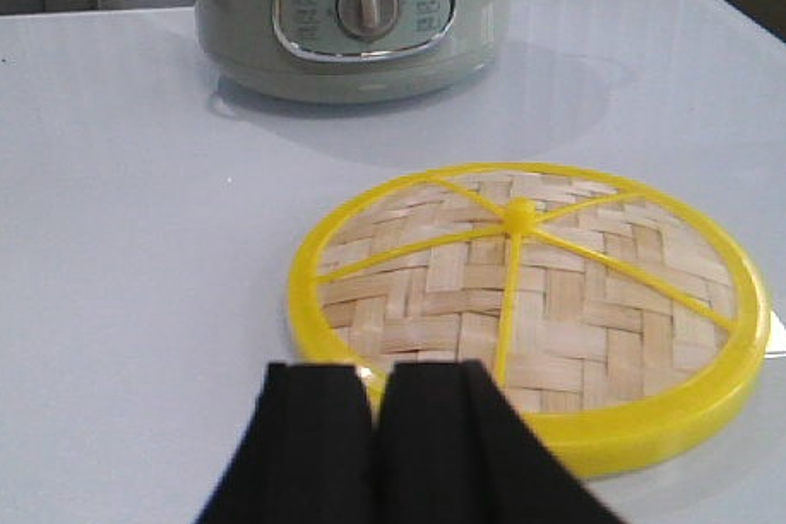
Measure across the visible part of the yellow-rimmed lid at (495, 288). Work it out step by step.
Real size ≈ 21.6 cm
Edges: (316, 226), (755, 380)
Size in the image = √((755 - 316)² + (380 - 226)²) = 465 px
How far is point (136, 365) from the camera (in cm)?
38.2
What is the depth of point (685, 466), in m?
0.32
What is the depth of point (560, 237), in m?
0.39
